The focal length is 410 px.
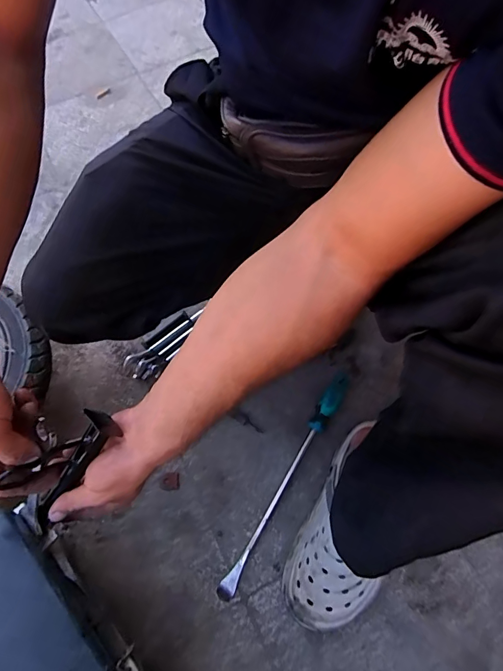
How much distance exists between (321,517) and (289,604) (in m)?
0.114

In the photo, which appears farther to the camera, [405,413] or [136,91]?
[136,91]

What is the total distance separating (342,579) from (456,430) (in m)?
0.354

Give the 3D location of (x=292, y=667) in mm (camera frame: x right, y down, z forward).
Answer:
(53, 433, 530)

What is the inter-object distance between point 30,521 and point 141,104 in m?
1.024

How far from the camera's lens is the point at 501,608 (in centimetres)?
55.0

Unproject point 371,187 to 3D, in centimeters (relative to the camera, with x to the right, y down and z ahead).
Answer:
(7.3, -8.9, 24.7)

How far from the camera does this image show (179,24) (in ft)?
3.960

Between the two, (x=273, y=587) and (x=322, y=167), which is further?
(x=273, y=587)

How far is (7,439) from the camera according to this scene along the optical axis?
1.057 ft

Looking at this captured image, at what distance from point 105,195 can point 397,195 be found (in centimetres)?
37.7

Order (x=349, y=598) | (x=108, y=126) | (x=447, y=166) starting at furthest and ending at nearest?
(x=108, y=126) → (x=349, y=598) → (x=447, y=166)

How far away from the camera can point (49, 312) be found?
1.689 feet

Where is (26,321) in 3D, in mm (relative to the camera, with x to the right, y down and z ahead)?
(-333, -21, 604)

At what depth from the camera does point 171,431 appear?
0.380 meters

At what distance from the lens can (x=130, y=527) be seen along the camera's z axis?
623 millimetres

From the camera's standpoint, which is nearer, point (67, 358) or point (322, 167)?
point (322, 167)

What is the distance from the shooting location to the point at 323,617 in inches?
20.00

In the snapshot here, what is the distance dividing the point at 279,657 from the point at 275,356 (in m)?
0.453

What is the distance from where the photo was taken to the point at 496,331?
0.628ft

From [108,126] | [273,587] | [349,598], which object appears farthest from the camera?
[108,126]

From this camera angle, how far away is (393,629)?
54.1cm

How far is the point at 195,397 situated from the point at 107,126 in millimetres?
946
